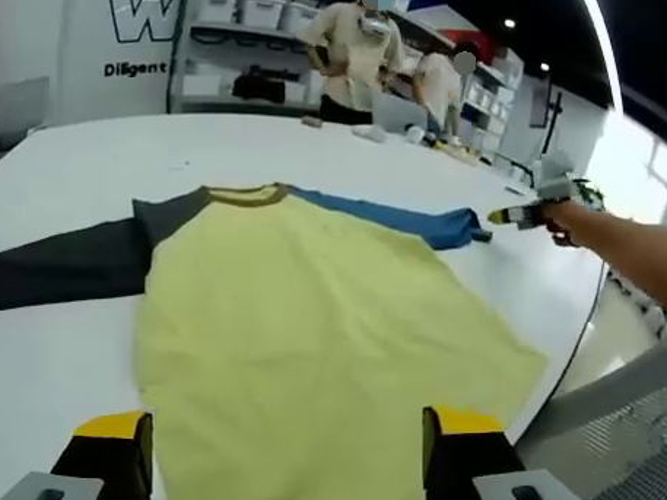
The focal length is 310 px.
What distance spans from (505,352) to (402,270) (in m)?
0.154

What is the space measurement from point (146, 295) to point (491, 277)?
43.3 centimetres

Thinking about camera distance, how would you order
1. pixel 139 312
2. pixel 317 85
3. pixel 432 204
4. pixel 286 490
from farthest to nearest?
pixel 317 85 > pixel 432 204 > pixel 139 312 > pixel 286 490

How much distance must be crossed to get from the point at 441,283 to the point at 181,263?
289 mm

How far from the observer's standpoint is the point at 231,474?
13.0 centimetres

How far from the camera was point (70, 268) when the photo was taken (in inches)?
8.45

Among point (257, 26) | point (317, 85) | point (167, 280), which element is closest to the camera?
point (167, 280)

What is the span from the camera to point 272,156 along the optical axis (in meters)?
0.630

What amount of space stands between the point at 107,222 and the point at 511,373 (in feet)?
1.542

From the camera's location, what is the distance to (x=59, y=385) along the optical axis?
0.422ft

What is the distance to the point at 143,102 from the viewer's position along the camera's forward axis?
77.58 inches

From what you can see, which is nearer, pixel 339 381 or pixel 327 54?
pixel 339 381

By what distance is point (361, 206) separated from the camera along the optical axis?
488mm

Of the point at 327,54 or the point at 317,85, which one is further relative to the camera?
the point at 317,85

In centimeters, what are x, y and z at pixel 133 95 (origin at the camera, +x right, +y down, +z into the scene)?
(-153.9, -130.3, 188.5)

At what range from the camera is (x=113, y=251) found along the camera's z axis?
0.825 feet

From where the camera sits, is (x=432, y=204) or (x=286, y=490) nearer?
(x=286, y=490)

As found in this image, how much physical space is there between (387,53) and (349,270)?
168.9 centimetres

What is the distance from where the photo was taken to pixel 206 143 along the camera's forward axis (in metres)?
0.635

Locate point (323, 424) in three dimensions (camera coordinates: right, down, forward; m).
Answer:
(-0.004, 0.110, 0.174)

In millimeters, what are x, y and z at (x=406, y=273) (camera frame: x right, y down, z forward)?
(85, 26, 355)

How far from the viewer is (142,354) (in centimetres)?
17.6

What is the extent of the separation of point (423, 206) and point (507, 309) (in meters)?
0.292
